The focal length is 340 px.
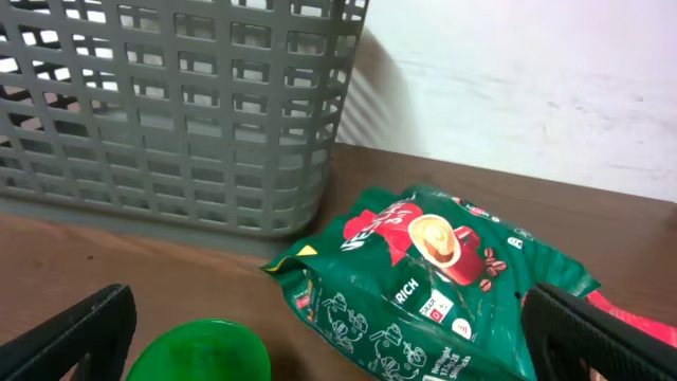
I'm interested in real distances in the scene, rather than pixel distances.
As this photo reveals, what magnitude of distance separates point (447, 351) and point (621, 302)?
0.28 metres

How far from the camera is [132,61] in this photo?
238 mm

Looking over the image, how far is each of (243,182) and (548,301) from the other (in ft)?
0.82

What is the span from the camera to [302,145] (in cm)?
26.5

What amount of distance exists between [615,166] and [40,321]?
79.4 cm

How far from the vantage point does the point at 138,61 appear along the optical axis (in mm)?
244

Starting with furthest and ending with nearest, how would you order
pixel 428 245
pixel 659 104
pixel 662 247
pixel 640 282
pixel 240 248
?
pixel 659 104
pixel 662 247
pixel 640 282
pixel 240 248
pixel 428 245

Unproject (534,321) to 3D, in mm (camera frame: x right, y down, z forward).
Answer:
(52, 35, 89)

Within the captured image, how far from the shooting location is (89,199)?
1.043 feet

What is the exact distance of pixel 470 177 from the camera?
1.913ft

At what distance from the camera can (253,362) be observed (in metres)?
0.17

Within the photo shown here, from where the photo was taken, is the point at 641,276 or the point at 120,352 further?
the point at 641,276

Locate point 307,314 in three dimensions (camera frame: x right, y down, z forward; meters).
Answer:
(-0.023, 0.106, 0.287)

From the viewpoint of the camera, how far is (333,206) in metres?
0.45

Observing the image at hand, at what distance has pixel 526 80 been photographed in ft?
1.77

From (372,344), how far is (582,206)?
48.5cm

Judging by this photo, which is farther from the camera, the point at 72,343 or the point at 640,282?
the point at 640,282

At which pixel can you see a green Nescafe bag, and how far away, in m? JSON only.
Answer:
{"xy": [434, 276], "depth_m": 0.265}

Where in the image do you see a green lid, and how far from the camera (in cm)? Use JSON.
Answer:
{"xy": [202, 355], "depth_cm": 17.2}
